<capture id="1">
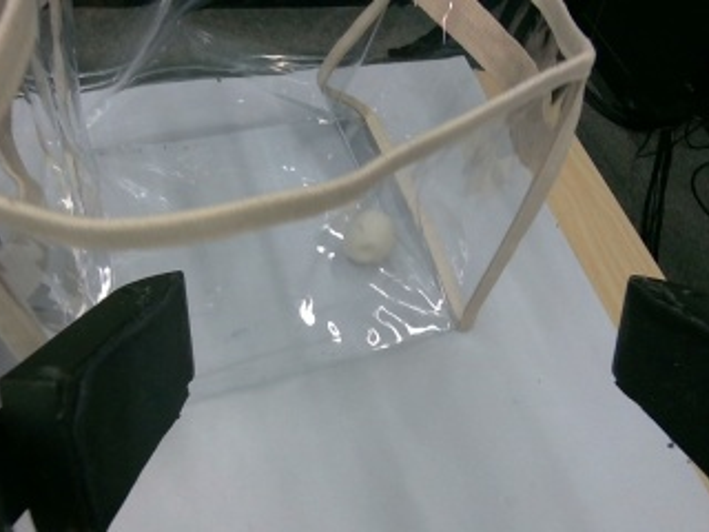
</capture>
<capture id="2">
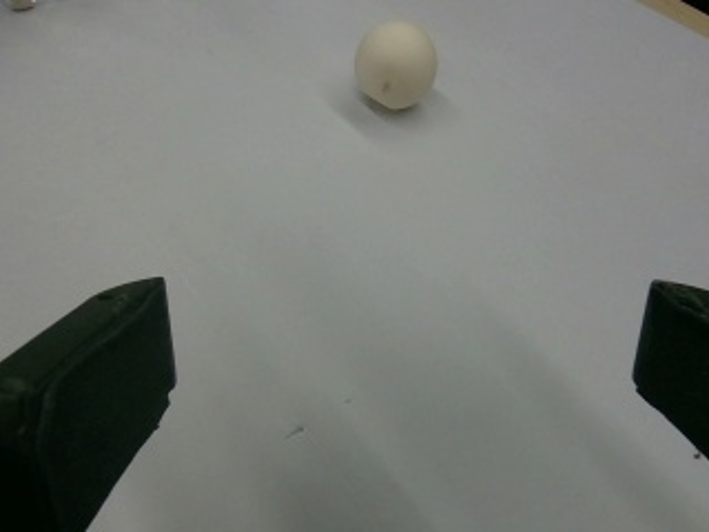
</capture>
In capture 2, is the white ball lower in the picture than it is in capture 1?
no
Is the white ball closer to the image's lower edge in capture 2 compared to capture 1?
no
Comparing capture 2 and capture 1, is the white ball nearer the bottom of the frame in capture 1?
yes
